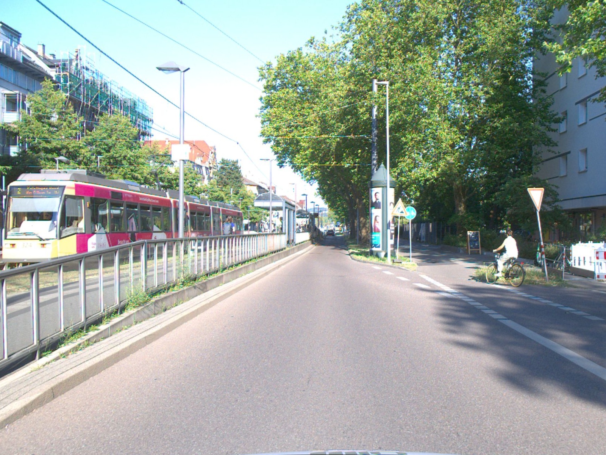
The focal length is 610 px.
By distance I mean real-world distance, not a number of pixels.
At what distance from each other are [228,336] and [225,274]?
7385mm

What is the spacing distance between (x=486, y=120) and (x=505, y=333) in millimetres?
32868

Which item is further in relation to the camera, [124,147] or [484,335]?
[124,147]

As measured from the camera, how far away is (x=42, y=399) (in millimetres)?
5558

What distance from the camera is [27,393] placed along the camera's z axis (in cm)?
574

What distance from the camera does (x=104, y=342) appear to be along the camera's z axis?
25.9ft

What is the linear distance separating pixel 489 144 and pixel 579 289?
2680 cm

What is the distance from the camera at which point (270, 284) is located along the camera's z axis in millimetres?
19058

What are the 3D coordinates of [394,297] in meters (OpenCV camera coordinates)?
(2.34, 1.70, 15.63)

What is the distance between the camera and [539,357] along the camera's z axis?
313 inches

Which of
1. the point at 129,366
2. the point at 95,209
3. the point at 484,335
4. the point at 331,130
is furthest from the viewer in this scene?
the point at 331,130

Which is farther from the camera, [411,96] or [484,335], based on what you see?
[411,96]

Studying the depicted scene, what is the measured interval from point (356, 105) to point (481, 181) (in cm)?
1059

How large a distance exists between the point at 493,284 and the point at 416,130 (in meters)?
19.0

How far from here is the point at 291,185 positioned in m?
46.9

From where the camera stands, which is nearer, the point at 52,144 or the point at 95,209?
the point at 95,209

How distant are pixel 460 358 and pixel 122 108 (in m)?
74.9

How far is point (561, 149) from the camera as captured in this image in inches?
1584

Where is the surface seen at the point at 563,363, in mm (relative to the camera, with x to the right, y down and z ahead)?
(3252, 1621, 7537)

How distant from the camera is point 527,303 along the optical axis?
558 inches

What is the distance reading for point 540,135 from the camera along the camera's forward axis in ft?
123

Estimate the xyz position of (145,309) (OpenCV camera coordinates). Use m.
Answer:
(-2.46, 1.22, 9.69)

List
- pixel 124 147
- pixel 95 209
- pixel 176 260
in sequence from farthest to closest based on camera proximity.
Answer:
pixel 124 147, pixel 95 209, pixel 176 260
